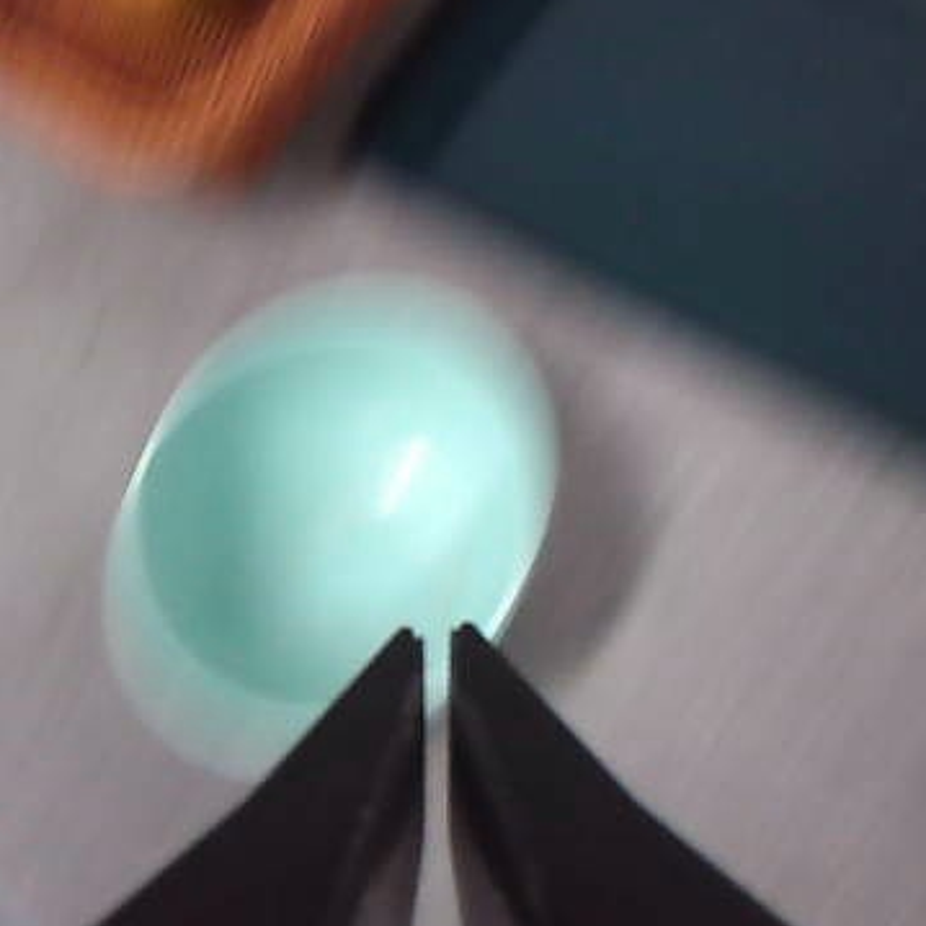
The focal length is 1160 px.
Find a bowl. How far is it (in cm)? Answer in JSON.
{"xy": [334, 509], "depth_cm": 37.2}
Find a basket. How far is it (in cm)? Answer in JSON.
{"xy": [205, 55], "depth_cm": 46.8}
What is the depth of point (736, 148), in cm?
40.1
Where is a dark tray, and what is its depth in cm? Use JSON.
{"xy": [824, 161], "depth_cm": 39.1}
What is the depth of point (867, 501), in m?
0.341
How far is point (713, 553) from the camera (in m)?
0.345
